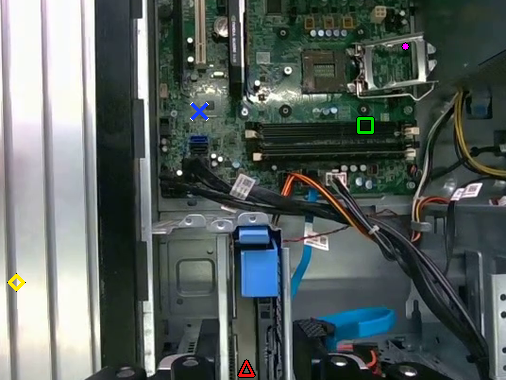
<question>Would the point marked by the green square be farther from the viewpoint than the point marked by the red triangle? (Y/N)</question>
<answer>Y.</answer>
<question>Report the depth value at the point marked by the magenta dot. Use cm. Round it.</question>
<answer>37</answer>
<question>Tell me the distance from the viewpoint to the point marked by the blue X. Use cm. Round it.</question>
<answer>36</answer>
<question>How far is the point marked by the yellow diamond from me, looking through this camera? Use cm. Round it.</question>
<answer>36</answer>
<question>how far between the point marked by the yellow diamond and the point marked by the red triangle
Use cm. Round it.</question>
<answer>27</answer>
